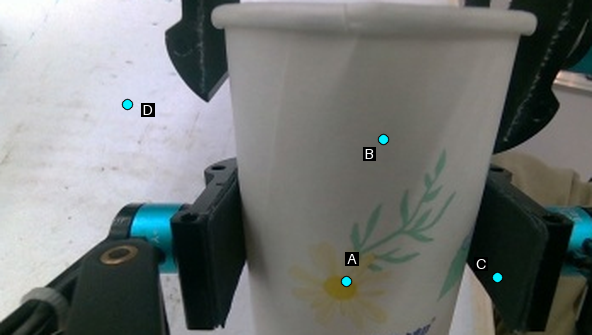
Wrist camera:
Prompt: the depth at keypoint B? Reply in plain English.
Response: I'd say 5.3 cm.

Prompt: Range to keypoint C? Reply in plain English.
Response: Maybe 7.2 cm.

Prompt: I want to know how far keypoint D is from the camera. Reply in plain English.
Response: Maybe 24.2 cm.

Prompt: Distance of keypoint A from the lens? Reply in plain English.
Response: 6.3 cm, roughly.

